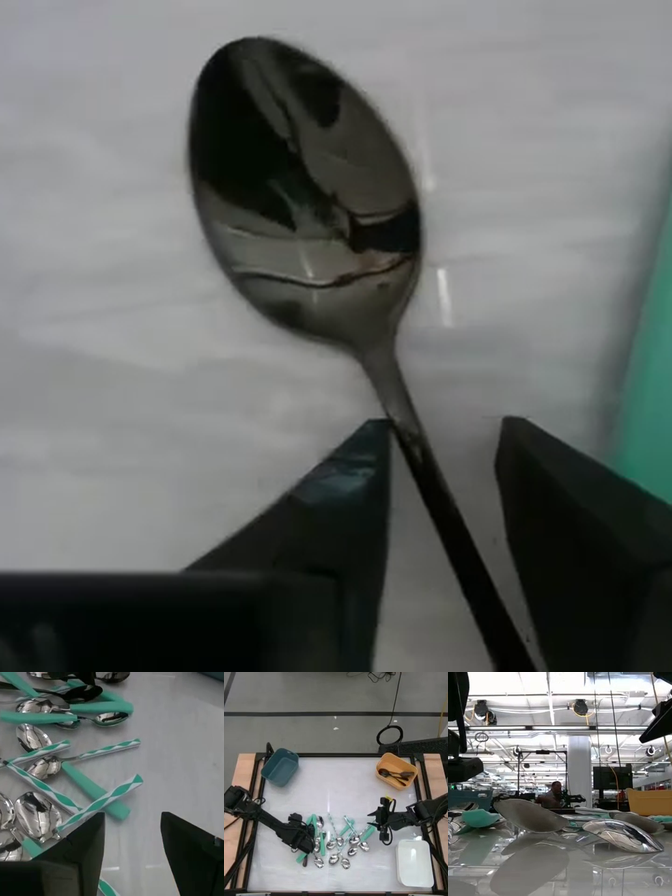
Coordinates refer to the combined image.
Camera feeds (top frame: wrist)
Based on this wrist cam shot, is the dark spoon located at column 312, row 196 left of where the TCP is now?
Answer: Yes
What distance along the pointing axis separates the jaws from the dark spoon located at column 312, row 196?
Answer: Roughly 0.8 cm.
